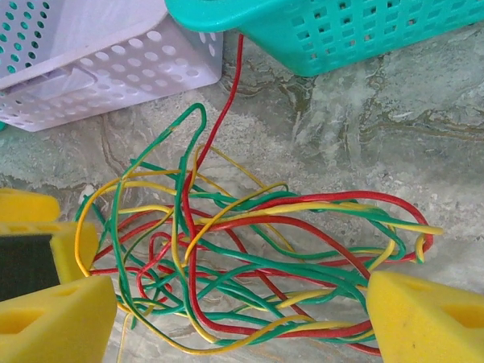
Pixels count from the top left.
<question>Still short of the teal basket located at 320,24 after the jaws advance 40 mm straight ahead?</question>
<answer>Yes</answer>
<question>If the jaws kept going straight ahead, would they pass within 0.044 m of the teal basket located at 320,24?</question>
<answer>No</answer>
